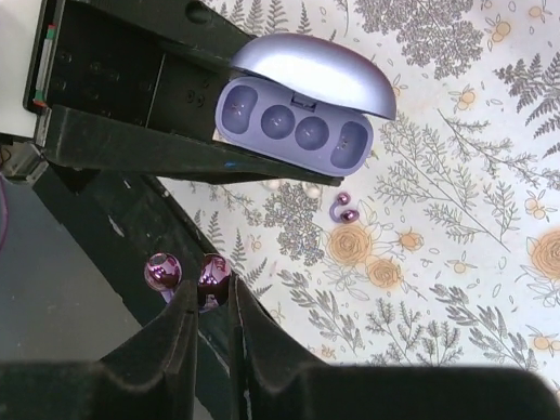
Operator: Quick one: depth of the lavender charging case? A rough figure will do.
Robot: Roughly 168mm.
Operator: Length of the lid (longest side)? A rough figure will do.
Robot: Roughly 53mm.
Operator: Looking at the picture, what's the actual width of the lavender charging case? A rough figure will do.
Robot: Roughly 55mm.
Operator: Please tell me the depth of the lid as seen from the camera. A rough figure will do.
Robot: Roughly 141mm.
Operator: What's the minimum gripper opening that fits around the lid? A rough figure will do.
Robot: Roughly 19mm.
Operator: Quick check: how far is the lavender charging case @ (305, 125) from the lid @ (317, 68)? A rough figure will do.
Robot: Roughly 30mm.
